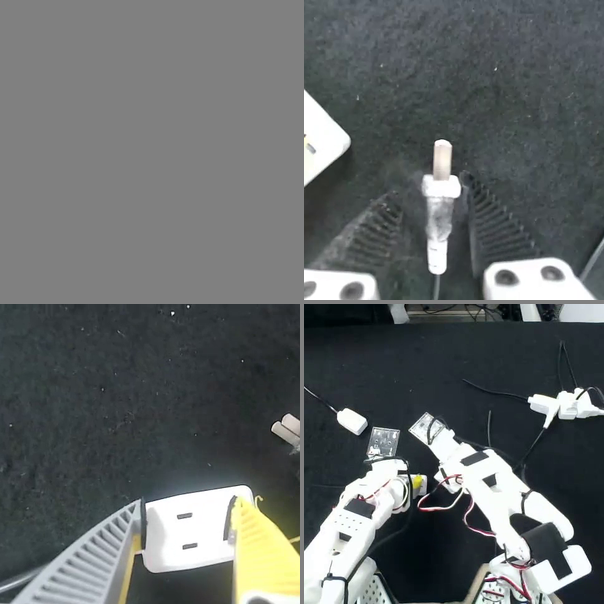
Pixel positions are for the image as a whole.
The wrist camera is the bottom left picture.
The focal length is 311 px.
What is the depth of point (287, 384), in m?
0.16
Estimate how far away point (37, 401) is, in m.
0.14
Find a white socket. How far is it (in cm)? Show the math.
Position in the image: (189, 537)
Edge pixels: (192, 492), (204, 566)
Apparent size = sqrt((204 - 192)**2 + (566 - 492)**2) = 75 px
Physical size ~ 2.9 cm
Depth = focal length * physical size / apparent size = 311 * 2.9 / 75 = 12.0 cm
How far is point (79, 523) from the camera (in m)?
0.13
